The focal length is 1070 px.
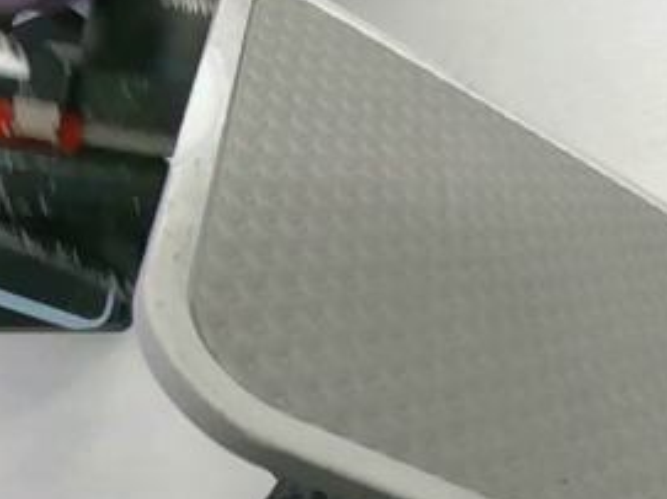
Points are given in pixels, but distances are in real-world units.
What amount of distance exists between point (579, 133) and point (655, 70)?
4.2 cm

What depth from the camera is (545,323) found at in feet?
0.303

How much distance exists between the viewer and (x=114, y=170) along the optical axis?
9.64 inches

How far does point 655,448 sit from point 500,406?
0.017 meters

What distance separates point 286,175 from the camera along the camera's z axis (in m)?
0.088

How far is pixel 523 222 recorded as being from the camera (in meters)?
0.104

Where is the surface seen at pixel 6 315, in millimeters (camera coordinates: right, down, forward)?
(-153, 32, 509)

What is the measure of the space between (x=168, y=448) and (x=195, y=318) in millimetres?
401

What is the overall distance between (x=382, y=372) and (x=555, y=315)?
25mm

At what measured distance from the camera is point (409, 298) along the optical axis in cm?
8.5

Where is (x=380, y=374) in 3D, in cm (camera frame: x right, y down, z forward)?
(0.3, 0.9, 7.6)

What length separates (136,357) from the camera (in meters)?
0.481

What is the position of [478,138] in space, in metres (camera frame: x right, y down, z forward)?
(0.015, -0.011, 0.112)

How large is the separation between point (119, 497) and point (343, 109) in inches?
15.28

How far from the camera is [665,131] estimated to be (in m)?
0.436

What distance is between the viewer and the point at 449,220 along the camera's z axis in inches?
3.79

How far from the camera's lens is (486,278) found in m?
0.093

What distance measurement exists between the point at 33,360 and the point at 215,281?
44.8 centimetres

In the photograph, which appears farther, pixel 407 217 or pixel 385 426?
pixel 407 217
